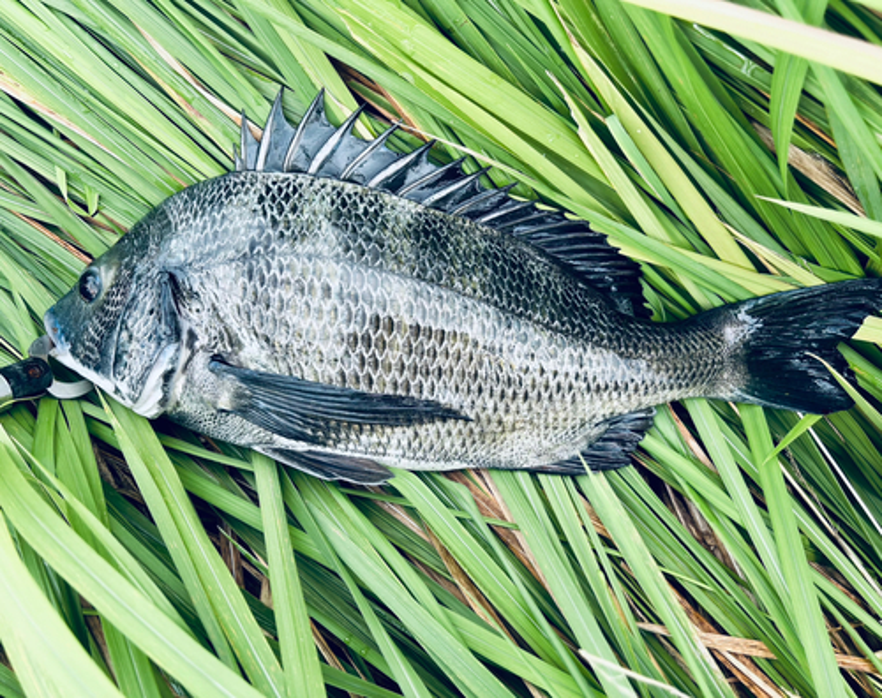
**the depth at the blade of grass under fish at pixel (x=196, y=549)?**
approximately 38 cm

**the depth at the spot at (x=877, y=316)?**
approximately 41 cm

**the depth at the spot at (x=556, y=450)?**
approximately 43 cm

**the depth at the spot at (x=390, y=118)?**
approximately 45 cm

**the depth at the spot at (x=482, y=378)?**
approximately 40 cm

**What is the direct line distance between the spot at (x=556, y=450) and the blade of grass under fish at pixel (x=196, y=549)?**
approximately 19 cm

